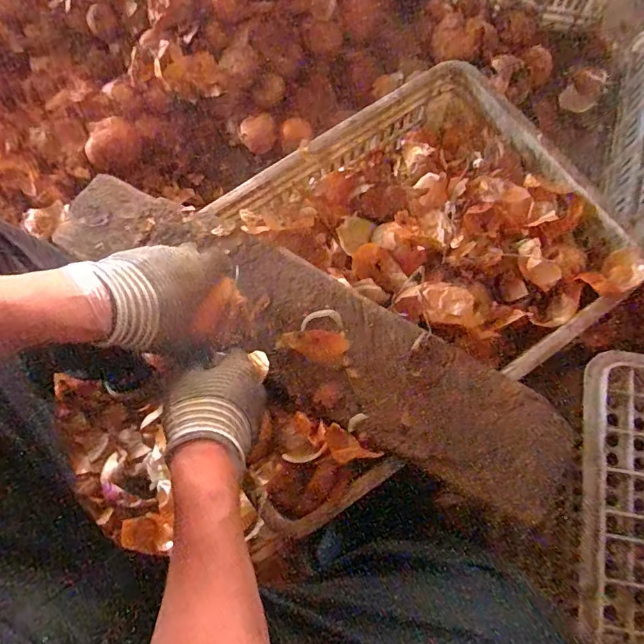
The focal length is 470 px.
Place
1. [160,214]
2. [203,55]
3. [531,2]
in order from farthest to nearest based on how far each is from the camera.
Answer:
[531,2] > [203,55] > [160,214]

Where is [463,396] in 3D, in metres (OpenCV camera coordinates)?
(0.143, 0.075, 0.478)

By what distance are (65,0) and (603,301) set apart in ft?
3.301

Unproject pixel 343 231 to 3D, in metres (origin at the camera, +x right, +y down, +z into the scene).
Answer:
(0.027, -0.114, 0.598)

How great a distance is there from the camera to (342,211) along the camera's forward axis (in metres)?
0.623

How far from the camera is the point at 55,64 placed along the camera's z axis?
87.2cm

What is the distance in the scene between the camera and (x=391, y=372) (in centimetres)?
48.8

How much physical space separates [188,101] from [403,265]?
56.2 centimetres

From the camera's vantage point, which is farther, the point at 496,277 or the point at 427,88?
the point at 427,88

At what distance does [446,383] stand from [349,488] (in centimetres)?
14.4

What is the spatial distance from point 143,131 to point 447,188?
588 millimetres

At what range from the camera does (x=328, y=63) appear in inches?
35.11

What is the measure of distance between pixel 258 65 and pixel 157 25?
188 mm

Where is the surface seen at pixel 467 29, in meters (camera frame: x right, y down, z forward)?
(0.267, -0.538, 0.869)

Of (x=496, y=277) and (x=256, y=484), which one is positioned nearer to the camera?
(x=256, y=484)

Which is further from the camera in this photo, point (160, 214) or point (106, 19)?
point (106, 19)

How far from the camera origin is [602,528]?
1.510 ft

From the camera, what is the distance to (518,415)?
468 millimetres

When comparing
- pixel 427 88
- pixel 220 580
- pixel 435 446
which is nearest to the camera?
pixel 220 580

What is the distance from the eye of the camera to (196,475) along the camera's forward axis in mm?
344

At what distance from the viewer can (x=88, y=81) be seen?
2.871ft

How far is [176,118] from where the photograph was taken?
2.845ft

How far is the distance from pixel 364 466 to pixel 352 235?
0.282m
